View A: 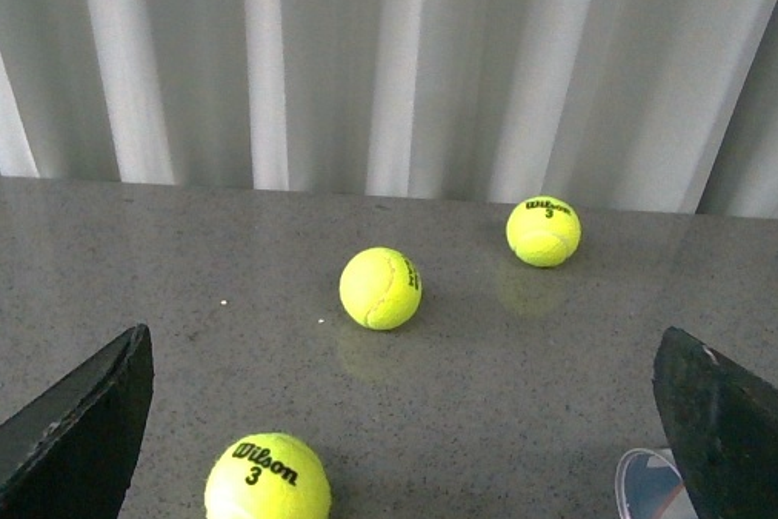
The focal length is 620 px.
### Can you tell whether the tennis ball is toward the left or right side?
left

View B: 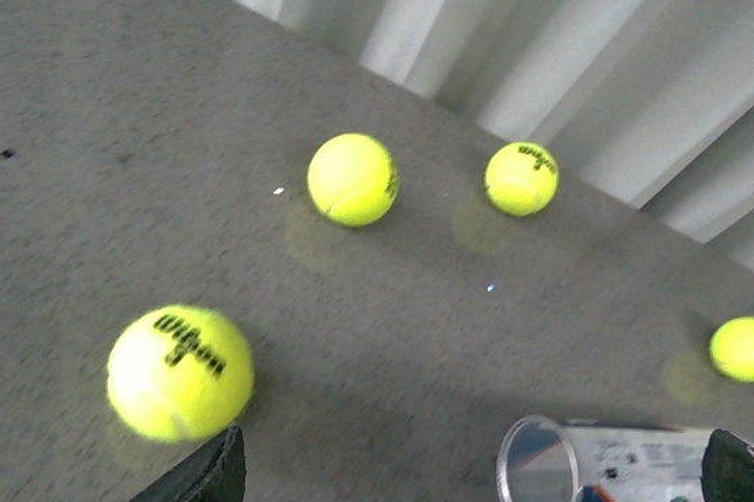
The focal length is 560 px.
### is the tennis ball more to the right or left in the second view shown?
left

